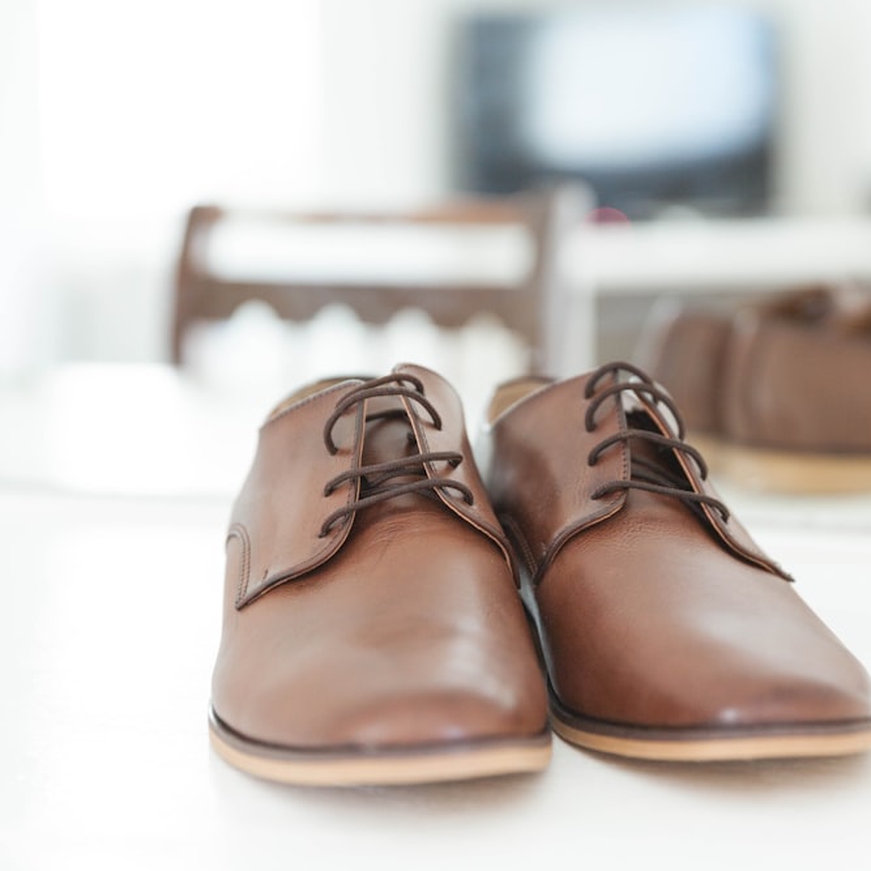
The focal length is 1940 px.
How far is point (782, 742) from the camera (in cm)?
57.0
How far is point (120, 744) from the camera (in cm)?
59.7
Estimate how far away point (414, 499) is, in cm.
64.2
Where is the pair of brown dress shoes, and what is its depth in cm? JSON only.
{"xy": [460, 572], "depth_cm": 61.5}
